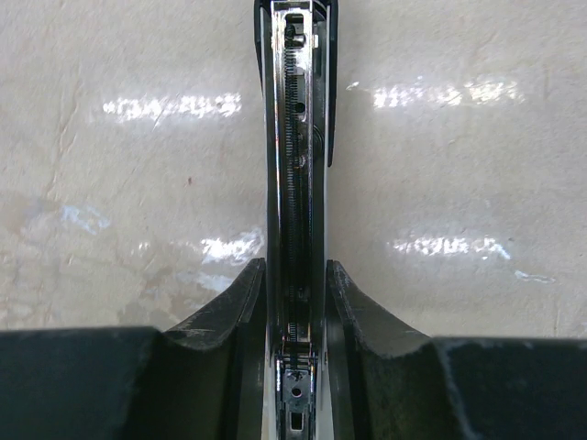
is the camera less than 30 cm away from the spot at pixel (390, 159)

yep

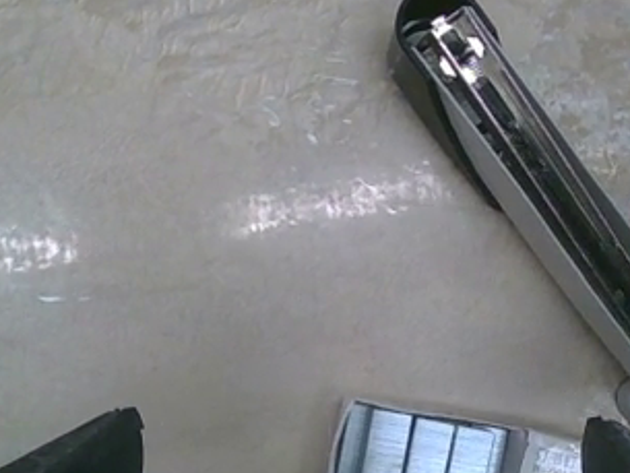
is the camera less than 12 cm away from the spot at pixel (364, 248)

nope

